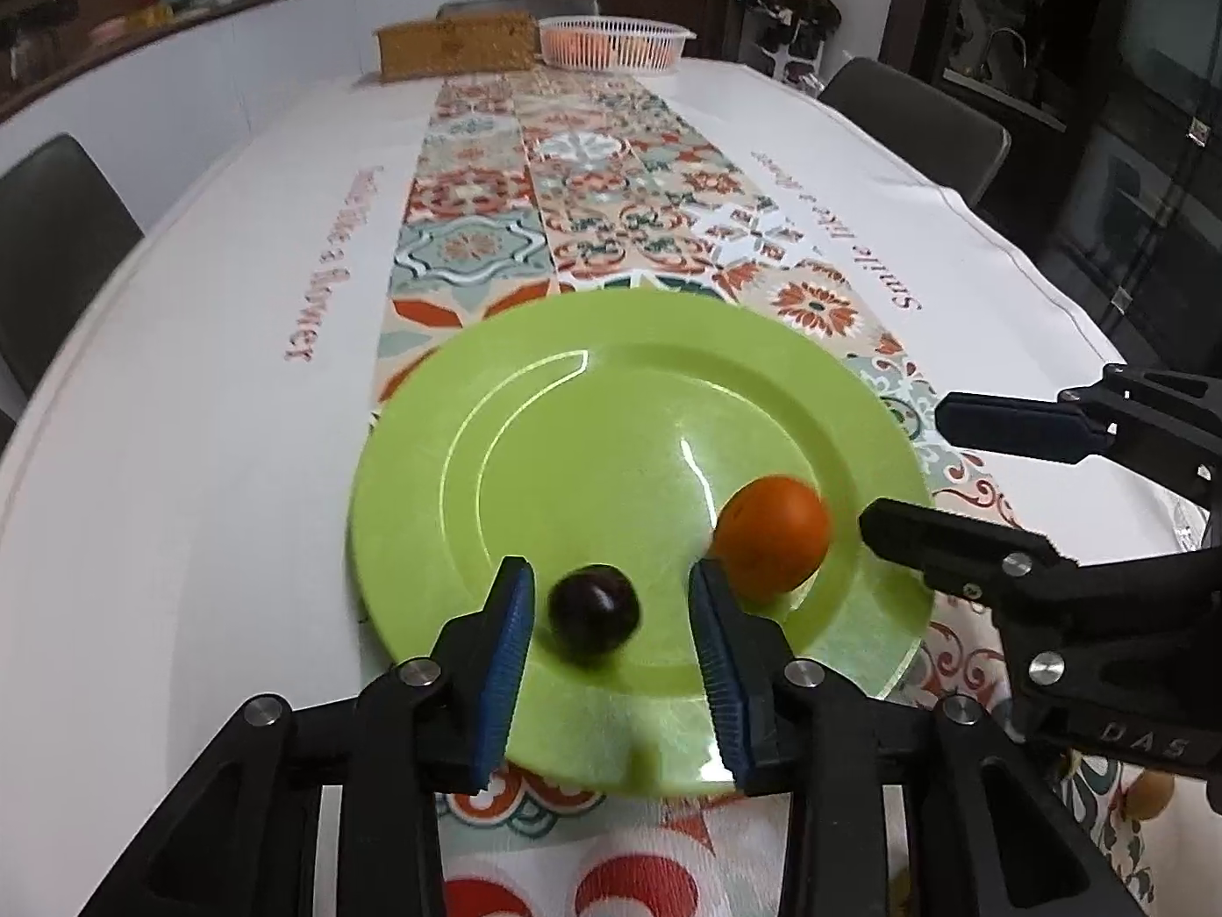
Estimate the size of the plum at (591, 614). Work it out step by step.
Real span ≈ 2.6 cm
Endpoints: (561, 578), (619, 648)
Span in the image = sqrt((619 - 561)^2 + (648 - 578)^2) = 91 px
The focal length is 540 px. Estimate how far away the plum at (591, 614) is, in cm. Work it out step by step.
Depth = focal length * real span / span in the image = 540 * 2.6 / 91 = 15.4 cm
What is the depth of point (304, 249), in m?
0.32
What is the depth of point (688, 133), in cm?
50.5
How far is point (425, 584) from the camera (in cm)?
15.9
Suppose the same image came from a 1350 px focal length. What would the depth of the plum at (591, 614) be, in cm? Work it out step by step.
Depth = focal length * real span / span in the image = 1350 * 2.6 / 91 = 38.6 cm
